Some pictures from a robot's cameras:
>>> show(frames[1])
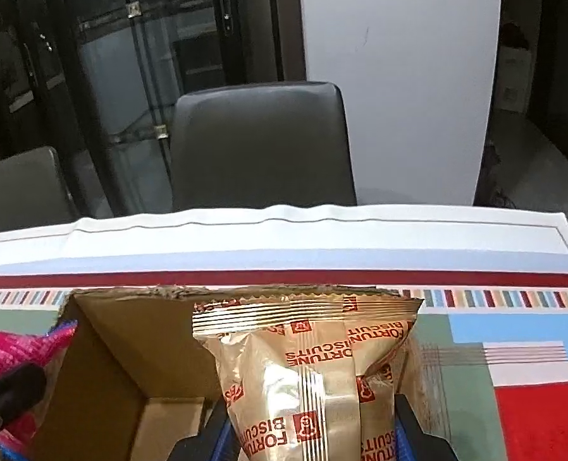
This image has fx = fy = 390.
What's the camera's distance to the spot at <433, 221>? approx. 51.9 cm
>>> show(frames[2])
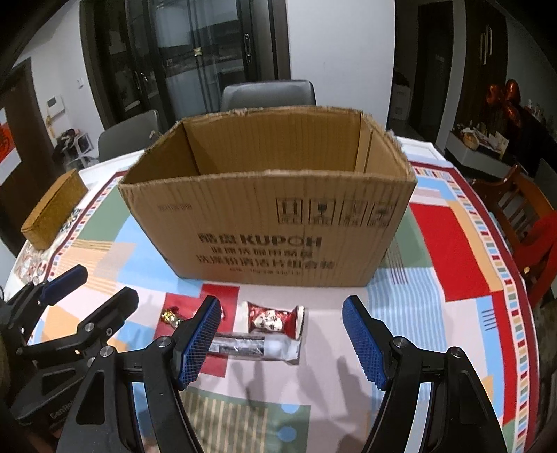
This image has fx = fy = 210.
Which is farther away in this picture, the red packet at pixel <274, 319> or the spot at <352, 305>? the red packet at pixel <274, 319>
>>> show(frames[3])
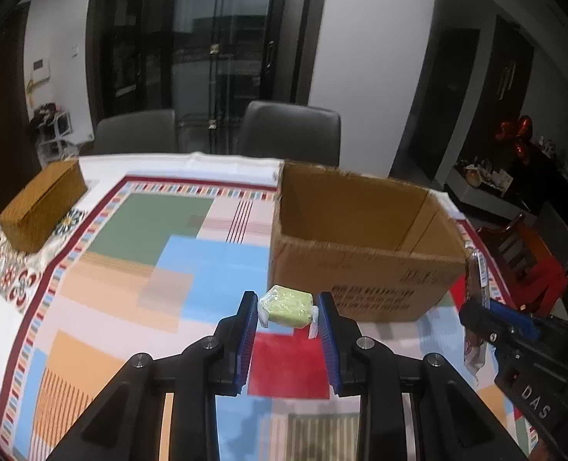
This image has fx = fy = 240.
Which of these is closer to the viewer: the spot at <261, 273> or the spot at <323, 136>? the spot at <261, 273>
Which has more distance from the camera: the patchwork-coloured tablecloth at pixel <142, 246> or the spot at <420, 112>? the spot at <420, 112>
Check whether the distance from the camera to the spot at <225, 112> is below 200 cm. yep
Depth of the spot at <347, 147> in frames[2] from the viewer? approx. 24.0 cm
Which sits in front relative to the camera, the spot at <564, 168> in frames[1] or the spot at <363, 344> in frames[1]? the spot at <363, 344> in frames[1]
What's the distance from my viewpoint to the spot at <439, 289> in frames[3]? approx. 24.0 cm
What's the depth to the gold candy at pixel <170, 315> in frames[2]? approx. 20.8 cm
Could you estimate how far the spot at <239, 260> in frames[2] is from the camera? approx. 19.7 cm
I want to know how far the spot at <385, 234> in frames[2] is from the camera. approx. 15.1 cm
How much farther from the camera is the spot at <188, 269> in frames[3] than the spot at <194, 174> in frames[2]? 6.7 cm
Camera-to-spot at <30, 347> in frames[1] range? approx. 13.9 cm
